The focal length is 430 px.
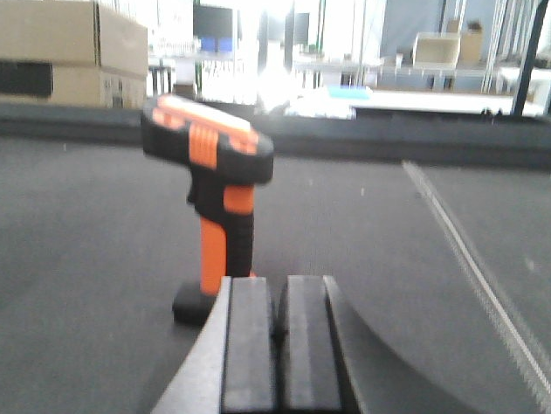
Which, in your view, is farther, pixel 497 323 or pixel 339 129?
pixel 339 129

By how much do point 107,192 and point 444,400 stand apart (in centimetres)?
66.4

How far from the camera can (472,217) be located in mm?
621

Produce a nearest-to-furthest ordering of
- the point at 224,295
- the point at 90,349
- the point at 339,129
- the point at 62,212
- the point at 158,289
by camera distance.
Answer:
the point at 224,295 < the point at 90,349 < the point at 158,289 < the point at 62,212 < the point at 339,129

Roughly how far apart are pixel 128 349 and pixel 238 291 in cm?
26.6

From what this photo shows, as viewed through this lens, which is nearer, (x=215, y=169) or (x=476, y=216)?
(x=215, y=169)

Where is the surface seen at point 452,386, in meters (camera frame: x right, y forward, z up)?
(0.127, 0.319, -0.129)

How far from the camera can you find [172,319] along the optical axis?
37.5 centimetres

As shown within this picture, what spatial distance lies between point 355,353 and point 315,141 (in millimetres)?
829

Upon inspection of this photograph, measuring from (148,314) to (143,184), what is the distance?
370mm

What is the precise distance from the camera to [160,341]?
1.137 ft

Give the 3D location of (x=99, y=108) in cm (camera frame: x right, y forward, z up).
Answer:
(-37.9, 93.1, 21.1)

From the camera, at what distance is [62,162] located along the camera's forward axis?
0.813m

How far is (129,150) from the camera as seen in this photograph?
909 millimetres

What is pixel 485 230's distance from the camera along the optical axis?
579mm

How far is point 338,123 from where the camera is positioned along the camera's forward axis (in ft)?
2.884

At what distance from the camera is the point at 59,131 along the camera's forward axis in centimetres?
96.3

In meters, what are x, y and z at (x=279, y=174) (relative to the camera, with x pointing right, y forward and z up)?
(0.007, 0.788, 0.059)

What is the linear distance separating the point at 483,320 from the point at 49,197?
0.586 m

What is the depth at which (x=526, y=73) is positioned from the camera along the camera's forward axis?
169.4 cm

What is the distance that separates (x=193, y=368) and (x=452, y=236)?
0.532 metres

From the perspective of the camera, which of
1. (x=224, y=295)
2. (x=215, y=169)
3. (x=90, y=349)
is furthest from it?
(x=90, y=349)

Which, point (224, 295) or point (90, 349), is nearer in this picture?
point (224, 295)
